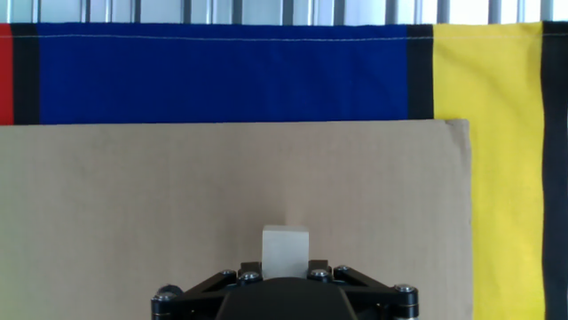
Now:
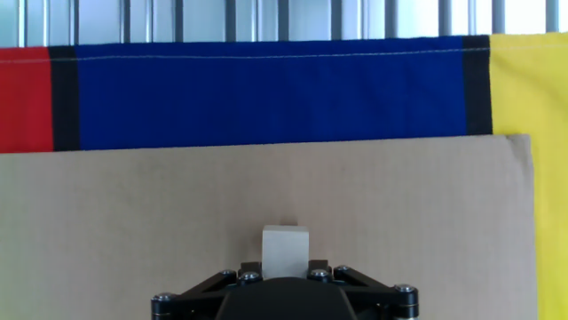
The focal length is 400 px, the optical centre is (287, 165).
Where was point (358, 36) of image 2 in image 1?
[309, 22]
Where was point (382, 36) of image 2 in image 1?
[331, 23]
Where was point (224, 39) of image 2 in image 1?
[180, 21]
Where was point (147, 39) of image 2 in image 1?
[106, 19]
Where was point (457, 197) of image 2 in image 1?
[398, 178]
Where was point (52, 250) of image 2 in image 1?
[9, 219]
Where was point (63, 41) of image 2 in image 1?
[26, 19]
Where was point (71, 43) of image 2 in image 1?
[34, 20]
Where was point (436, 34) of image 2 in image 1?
[382, 22]
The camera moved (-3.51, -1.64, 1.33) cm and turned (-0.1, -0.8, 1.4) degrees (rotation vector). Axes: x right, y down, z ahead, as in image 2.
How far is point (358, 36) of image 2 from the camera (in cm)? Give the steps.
Same point in image 1: (309, 22)
Lens distortion: small
With the camera's turn undone = (309, 22) rotated by (0.1, 0.8, -1.4) degrees = (311, 21)
Parallax in x = 311 - 358 = -47 px
Pixels from centre = 311 - 287 = 24 px
Depth = (focal length * move right - pixels from centre * move ahead) / parallax = (400 * (-3.51) - 24 * 1.33) / (-47) = (-1404 - 31.92) / (-47) = -1435.92 / (-47) = 30.6 cm
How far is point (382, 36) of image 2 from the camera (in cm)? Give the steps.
Same point in image 1: (331, 23)
Lens distortion: small
With the camera's turn undone = (331, 23) rotated by (0.1, 0.8, -1.4) degrees = (333, 21)
Parallax in x = 333 - 382 = -49 px
Pixels from centre = 333 - 287 = 46 px
Depth = (focal length * move right - pixels from centre * move ahead) / parallax = (400 * (-3.51) - 46 * 1.33) / (-49) = (-1404 - 61.18) / (-49) = -1465.18 / (-49) = 29.9 cm
